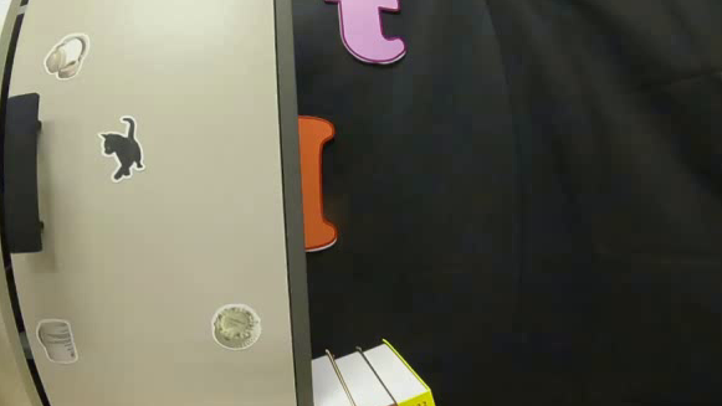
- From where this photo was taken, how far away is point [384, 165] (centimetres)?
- The camera is 92.4 centimetres from point [384, 165].
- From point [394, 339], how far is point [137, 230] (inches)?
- About 29.3 inches apart.
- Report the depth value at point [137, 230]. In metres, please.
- I'd estimate 0.322 metres.
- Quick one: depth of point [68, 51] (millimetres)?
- Roughly 294 millimetres from the viewpoint.
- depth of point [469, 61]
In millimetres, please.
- The depth is 966 millimetres.
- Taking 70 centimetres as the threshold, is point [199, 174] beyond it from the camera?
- No
